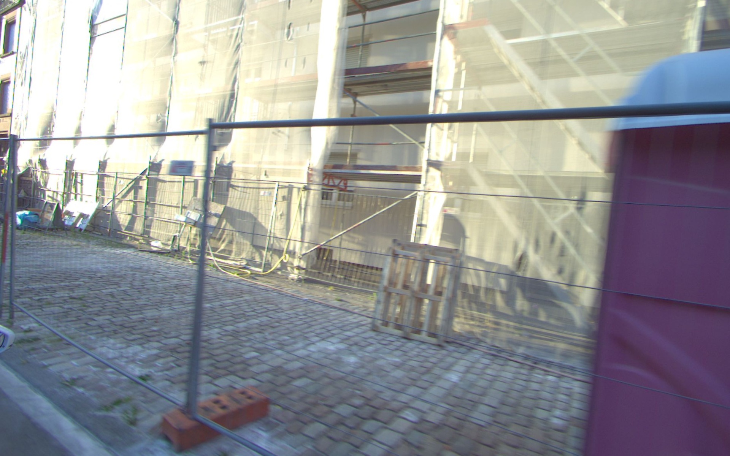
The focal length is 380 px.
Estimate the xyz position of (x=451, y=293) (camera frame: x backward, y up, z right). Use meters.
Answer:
(-5.21, -0.74, 1.19)

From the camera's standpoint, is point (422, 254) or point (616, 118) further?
point (422, 254)

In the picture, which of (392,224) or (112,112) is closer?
(392,224)

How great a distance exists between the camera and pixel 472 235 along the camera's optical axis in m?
7.99

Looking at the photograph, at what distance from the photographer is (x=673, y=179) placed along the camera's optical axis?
1.33 m

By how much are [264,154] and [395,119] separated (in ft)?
33.9

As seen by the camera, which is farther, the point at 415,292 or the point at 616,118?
the point at 415,292

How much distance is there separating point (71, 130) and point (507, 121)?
887 inches

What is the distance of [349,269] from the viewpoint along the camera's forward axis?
9.34 m

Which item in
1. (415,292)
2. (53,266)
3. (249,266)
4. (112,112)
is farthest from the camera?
(112,112)

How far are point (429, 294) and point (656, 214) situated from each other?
158 inches

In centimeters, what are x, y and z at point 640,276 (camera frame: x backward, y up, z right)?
(-144, -14, 105)

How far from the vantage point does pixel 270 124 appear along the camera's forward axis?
202 cm

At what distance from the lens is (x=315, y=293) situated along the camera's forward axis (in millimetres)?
7135

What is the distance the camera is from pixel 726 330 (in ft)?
4.32

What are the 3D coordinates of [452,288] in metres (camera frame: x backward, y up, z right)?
(-5.19, -0.67, 1.19)

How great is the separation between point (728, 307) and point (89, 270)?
892 cm

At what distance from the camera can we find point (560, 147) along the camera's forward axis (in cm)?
132

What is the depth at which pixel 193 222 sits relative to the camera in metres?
9.51

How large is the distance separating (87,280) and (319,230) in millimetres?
5090

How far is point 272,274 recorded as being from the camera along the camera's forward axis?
852 centimetres

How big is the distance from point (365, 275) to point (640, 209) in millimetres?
8184

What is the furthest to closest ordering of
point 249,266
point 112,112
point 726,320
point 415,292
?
point 112,112
point 249,266
point 415,292
point 726,320
